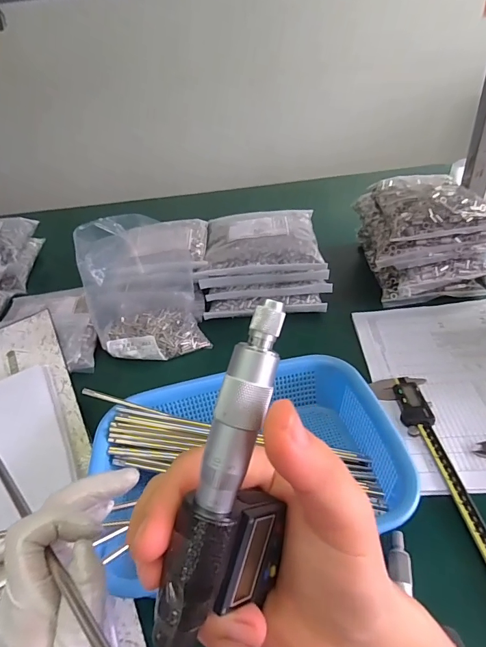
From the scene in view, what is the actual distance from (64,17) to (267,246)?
144.0cm

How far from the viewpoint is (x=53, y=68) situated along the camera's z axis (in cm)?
153.7

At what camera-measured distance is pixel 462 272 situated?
0.60m

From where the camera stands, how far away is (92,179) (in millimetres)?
1814

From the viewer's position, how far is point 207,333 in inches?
25.76

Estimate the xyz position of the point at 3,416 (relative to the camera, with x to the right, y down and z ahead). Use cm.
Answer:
(-29.1, 11.4, 49.1)

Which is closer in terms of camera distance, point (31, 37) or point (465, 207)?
point (465, 207)

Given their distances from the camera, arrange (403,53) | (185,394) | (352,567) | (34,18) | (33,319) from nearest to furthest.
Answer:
1. (352,567)
2. (185,394)
3. (33,319)
4. (403,53)
5. (34,18)

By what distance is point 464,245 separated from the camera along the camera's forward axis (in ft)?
1.89

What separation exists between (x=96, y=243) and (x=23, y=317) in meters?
0.22

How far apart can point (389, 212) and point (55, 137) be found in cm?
157.8

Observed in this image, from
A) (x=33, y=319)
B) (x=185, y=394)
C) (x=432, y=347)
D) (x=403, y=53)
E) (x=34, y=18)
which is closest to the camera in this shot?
(x=185, y=394)

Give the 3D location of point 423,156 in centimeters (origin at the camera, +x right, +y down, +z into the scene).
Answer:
(49.1, -45.3, 109.8)

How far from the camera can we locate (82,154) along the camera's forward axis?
5.806ft

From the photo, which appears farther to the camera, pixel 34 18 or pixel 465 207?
pixel 34 18

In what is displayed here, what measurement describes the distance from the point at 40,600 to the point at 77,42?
6.069ft

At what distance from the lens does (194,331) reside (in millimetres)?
623

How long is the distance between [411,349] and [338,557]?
46.3 centimetres

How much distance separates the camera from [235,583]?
0.491 ft

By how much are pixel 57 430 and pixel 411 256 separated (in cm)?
53.0

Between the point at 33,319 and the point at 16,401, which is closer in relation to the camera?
the point at 16,401

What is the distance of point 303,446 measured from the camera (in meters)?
0.13

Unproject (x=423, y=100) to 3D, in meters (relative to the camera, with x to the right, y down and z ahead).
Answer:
(0.473, -0.586, 1.058)
